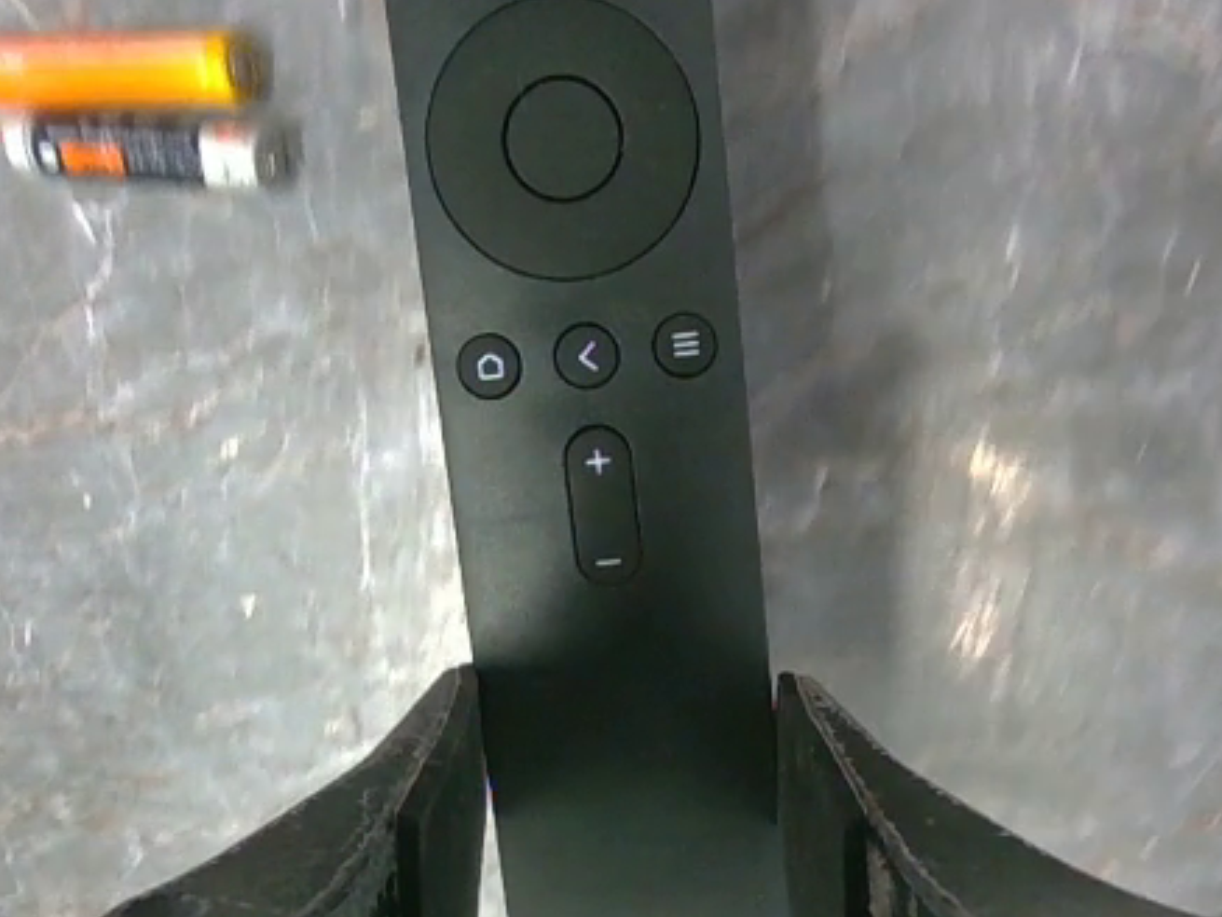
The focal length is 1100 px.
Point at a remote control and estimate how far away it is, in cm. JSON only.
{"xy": [552, 29], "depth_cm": 12.5}
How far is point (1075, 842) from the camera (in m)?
0.18
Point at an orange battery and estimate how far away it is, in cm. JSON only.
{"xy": [79, 71], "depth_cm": 16.5}
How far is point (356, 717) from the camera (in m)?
0.19
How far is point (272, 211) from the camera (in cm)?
17.5
